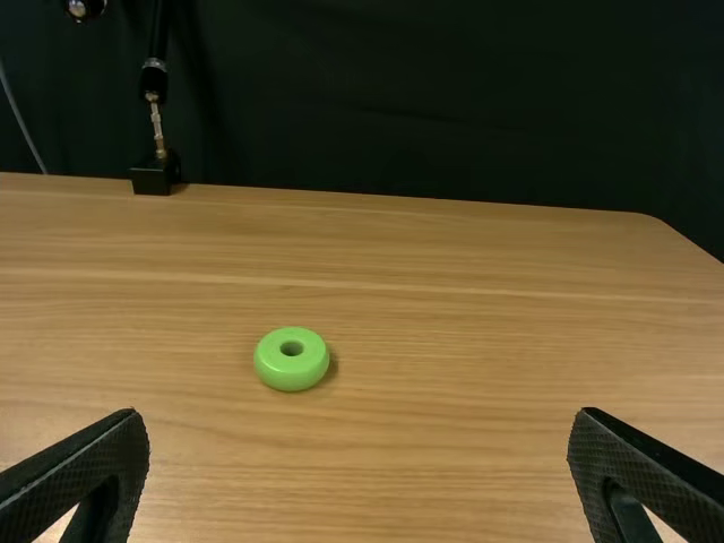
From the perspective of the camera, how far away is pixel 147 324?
1.155ft

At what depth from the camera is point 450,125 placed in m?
0.650

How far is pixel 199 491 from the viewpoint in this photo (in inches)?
9.38

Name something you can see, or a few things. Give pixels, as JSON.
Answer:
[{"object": "light green ring", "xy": [272, 364]}]

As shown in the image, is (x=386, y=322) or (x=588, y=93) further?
(x=588, y=93)

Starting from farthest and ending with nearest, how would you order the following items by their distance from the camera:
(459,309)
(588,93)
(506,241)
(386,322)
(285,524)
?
(588,93), (506,241), (459,309), (386,322), (285,524)

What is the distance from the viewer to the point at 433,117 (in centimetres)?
64.6

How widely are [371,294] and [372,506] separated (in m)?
0.204

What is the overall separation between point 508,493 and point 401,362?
117 mm

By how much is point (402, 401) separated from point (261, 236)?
26.4 cm

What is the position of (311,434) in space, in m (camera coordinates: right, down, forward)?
(-0.027, 0.101, 0.275)

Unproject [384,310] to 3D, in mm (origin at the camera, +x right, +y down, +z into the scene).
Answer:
(26, 33, 391)

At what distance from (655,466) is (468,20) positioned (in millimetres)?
643

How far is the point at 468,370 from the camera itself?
0.334 m

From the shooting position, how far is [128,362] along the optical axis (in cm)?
31.5

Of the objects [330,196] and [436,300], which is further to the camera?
[330,196]

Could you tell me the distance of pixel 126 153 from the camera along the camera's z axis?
673 millimetres

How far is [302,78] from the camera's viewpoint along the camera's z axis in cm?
63.0
